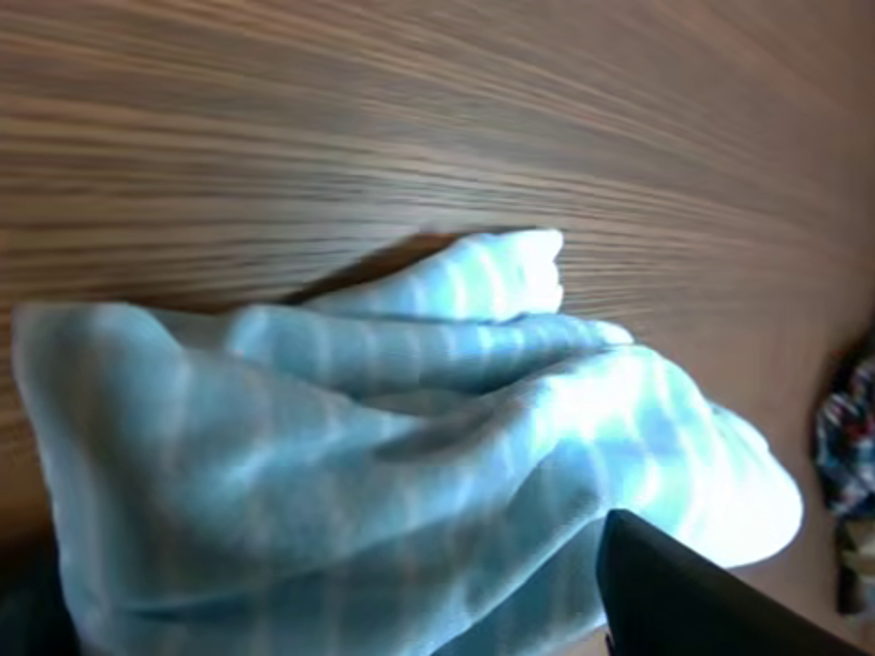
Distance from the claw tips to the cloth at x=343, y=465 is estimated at 1.3 cm.
